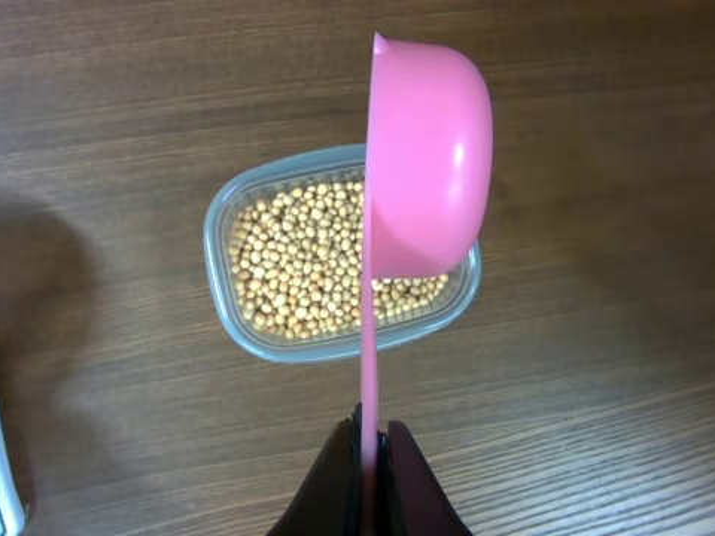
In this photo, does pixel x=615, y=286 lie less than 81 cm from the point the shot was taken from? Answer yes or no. yes
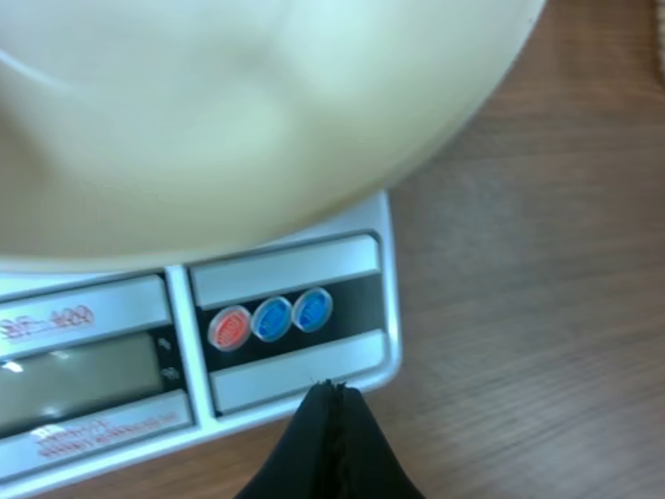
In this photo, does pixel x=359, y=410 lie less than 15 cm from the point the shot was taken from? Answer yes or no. yes
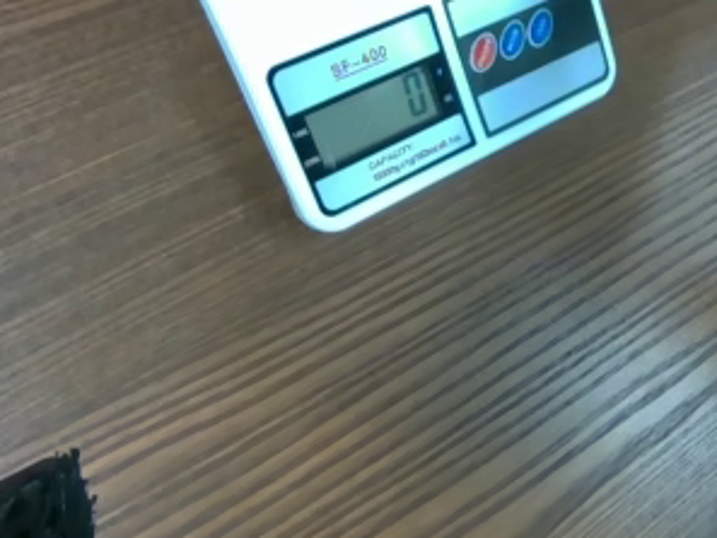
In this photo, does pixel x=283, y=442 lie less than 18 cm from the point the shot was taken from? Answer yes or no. no
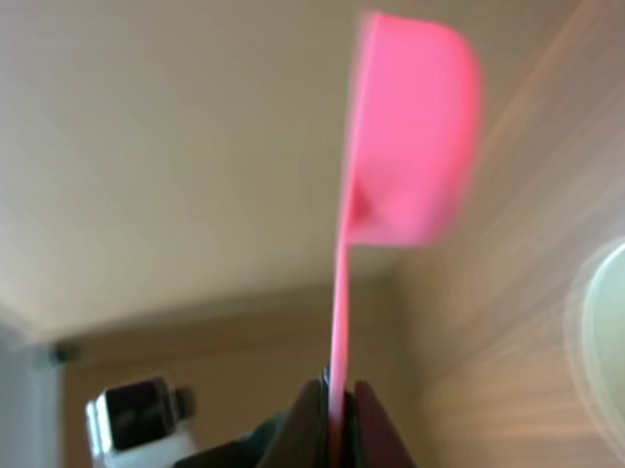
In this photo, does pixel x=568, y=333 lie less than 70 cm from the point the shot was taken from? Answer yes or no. yes
